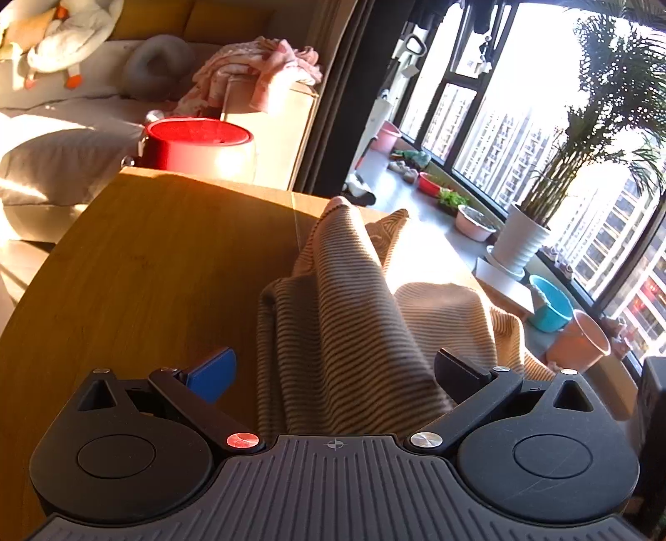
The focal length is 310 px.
**I'd like to know the distance between the surface at (244,120) and the table near (157,249). I need it in meters. Leave out the unit.**
0.576

**How far from the camera would you say the table near (157,249) is in meters? Leave out the unit.**
0.278

**Check if the surface at (244,120) is closer to camera than the surface at (559,105).**
Yes

